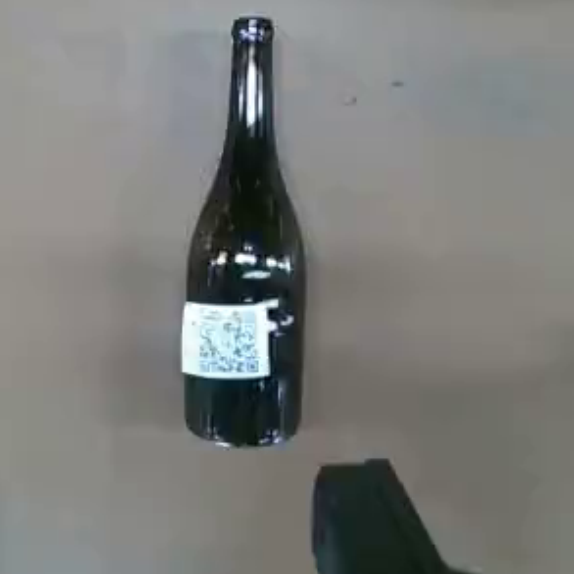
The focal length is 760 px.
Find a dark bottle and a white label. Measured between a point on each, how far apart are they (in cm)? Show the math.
Dark bottle: pixel (247, 243), depth: about 52.0 cm
White label: pixel (230, 339), depth: about 51.1 cm
Difference in the image plane: about 6.6 cm
Depth difference = 52.0 - 51.1 = 0.9 cm
Total distance = sqrt(difference in the image plane^2 + depth difference^2) = sqrt(6.6^2 + 0.9^2) = 6.7 cm
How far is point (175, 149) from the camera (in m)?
0.57
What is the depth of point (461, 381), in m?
0.59
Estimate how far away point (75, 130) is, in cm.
57.5
